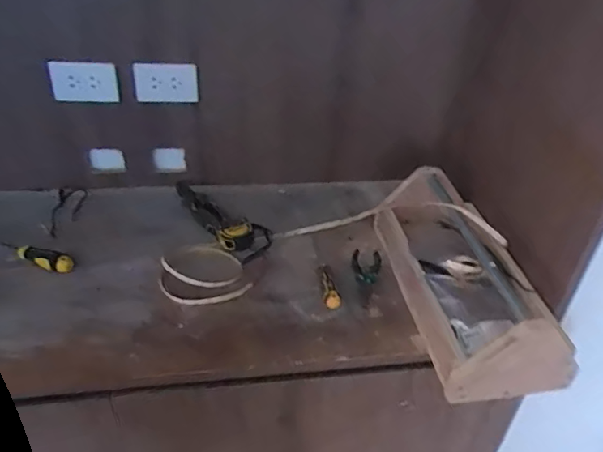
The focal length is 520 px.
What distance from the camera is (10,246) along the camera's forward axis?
979mm

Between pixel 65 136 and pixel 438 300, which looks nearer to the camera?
pixel 438 300

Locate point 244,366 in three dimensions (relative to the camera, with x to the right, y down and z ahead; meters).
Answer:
(-0.087, 0.215, 0.803)

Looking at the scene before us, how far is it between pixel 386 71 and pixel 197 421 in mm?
752

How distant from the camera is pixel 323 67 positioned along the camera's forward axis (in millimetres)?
1037

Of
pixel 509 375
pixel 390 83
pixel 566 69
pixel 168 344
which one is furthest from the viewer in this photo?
pixel 390 83

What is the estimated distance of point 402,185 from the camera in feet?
3.470

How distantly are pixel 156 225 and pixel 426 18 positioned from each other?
673mm

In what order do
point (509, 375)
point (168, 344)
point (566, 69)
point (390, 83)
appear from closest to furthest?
point (509, 375)
point (168, 344)
point (566, 69)
point (390, 83)

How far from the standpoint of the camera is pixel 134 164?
1.156 metres

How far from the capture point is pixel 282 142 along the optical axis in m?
1.177

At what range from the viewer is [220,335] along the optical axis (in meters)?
0.840

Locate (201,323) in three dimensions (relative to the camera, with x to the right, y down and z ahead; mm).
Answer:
(-165, 161, 868)

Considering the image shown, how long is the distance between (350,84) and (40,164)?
2.245 feet

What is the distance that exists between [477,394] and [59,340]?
0.639 metres

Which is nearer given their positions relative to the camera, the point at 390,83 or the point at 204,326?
the point at 204,326

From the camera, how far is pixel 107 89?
1.038 m

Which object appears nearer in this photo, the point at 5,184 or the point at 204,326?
the point at 204,326

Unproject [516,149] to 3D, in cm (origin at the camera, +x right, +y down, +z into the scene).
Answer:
(44.8, -15.9, 107.5)

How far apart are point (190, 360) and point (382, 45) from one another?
0.684 metres

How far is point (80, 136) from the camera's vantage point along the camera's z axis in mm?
1102

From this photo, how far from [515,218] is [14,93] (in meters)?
1.046

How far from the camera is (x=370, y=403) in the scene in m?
0.905
